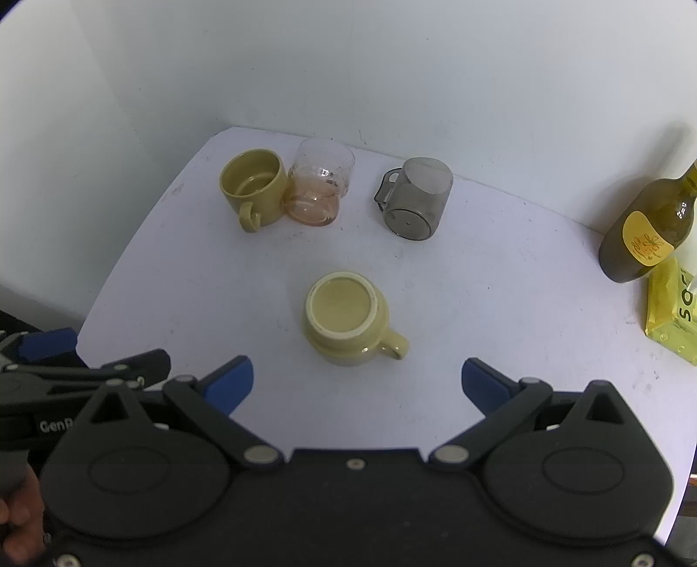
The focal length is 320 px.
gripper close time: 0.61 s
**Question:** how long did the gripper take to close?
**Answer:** the gripper took 0.61 s to close.

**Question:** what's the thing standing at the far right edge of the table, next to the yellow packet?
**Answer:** a dark glass bottle

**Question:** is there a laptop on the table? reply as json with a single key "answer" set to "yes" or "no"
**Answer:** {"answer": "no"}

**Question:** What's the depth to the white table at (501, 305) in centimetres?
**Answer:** Around 34.2 centimeters.

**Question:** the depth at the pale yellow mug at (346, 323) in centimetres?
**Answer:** 27.3 centimeters from the camera.

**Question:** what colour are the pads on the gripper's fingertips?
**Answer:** the pads on the fingertips are blue.

